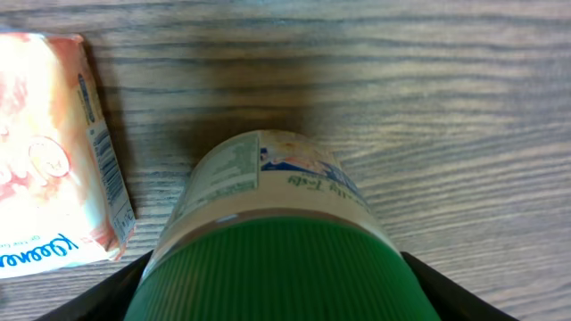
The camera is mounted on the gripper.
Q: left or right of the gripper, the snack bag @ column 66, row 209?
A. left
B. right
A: A
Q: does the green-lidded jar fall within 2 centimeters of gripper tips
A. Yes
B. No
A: B
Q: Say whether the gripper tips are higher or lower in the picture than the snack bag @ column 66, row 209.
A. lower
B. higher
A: A
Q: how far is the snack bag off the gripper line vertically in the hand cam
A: 2.0 centimeters up
